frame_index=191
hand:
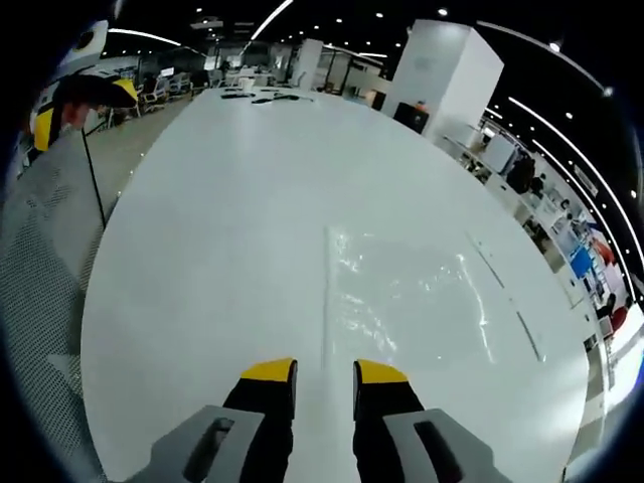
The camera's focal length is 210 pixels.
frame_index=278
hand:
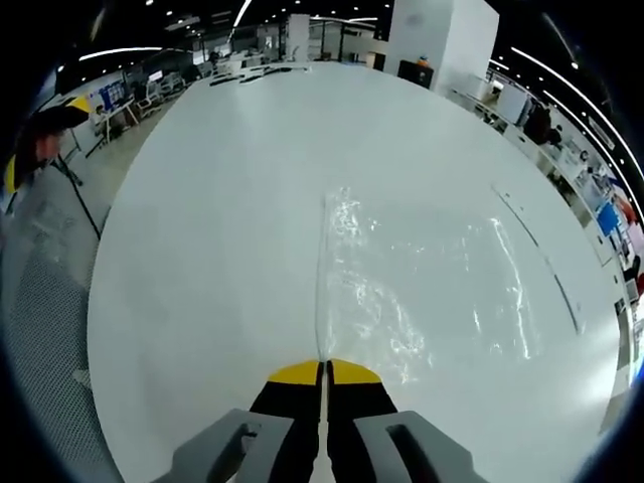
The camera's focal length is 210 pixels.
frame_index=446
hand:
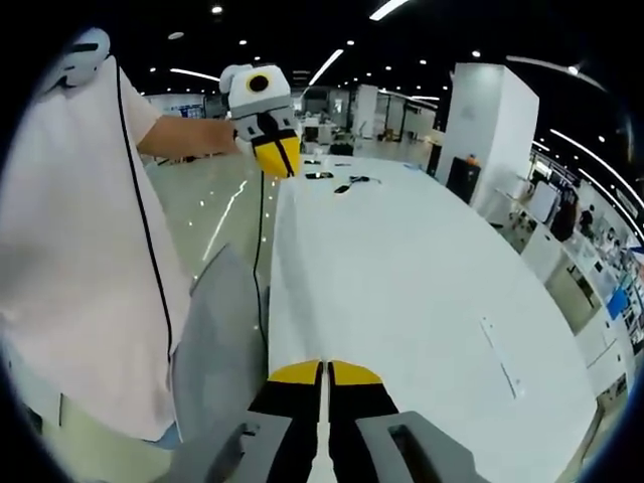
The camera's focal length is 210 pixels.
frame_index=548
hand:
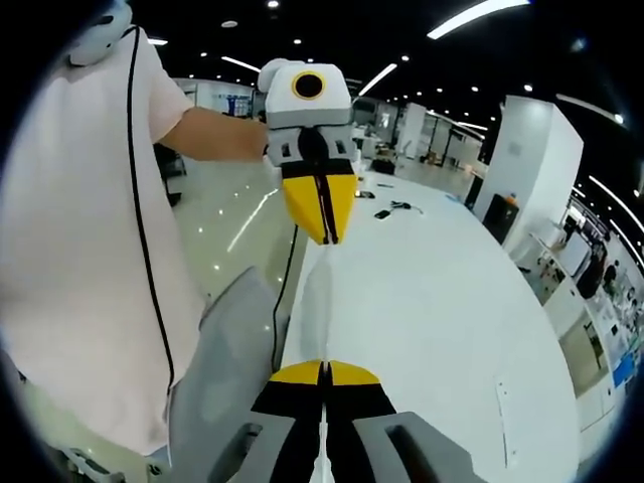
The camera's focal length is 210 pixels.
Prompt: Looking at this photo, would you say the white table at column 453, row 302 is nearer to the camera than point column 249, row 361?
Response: nope

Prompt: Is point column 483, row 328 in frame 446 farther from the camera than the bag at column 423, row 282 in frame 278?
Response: yep

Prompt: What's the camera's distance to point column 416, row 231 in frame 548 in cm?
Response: roughly 92.4 cm

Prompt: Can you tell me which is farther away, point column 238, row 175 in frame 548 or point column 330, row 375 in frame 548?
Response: point column 238, row 175 in frame 548

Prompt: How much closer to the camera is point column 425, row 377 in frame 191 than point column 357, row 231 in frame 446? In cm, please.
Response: 61.1 cm

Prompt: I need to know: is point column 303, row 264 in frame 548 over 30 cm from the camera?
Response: yep

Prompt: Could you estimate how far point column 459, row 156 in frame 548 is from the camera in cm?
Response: roughly 494.1 cm

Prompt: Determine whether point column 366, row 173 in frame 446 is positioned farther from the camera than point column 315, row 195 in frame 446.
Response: yep

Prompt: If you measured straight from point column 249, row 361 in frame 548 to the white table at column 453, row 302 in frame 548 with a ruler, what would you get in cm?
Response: roughly 62.7 cm

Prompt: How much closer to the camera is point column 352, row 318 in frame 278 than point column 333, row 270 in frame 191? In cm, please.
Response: 7.2 cm

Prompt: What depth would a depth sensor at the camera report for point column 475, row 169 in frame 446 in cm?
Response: roughly 204.0 cm

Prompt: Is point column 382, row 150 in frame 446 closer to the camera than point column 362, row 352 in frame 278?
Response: nope

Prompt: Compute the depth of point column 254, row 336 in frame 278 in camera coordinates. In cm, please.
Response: roughly 13.0 cm

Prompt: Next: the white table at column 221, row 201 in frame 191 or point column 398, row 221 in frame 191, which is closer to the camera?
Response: the white table at column 221, row 201 in frame 191

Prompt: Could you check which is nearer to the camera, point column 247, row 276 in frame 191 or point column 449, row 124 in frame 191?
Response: point column 247, row 276 in frame 191

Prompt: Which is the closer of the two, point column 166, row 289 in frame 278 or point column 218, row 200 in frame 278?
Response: point column 166, row 289 in frame 278

